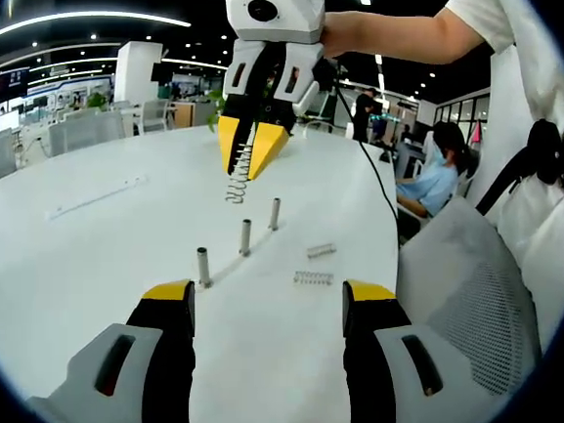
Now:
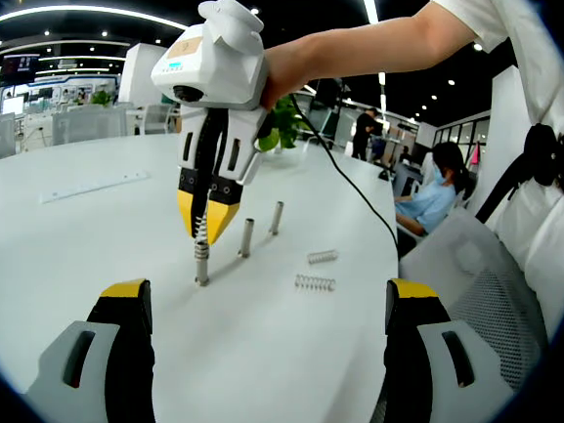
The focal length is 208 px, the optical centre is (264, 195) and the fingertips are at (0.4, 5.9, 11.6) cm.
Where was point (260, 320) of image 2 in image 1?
[260, 318]
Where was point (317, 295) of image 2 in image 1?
[315, 290]
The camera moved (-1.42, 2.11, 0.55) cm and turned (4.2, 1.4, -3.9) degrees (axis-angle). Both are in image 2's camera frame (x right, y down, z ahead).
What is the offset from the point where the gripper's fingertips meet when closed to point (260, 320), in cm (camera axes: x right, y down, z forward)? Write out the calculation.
In image 1: (260, 318)
Lens distortion: noticeable, but triangulation still works here
With the camera's turn undone = (260, 318) rotated by (-4.2, -1.4, 3.9) degrees = (245, 339)
Shift in y = 339 - 320 = 19 px
Pixels from centre = 339 - 195 = 144 px
Depth = (focal length * move down - pixels from centre * move ahead) / shift = (208 * 2.11 - 144 * 0.55) / 19 = (438.88 - 79.2) / 19 = 359.68 / 19 = 18.9 cm
Right of the camera ≈ -0.5 cm
Down from the camera ≈ 13.2 cm
Offset = (right, down, depth) - fingertips = (-0.5, 13.2, 18.9) - (0.4, 5.9, 11.6) = (-0.9, 7.3, 7.3) cm
Between the fingers? no
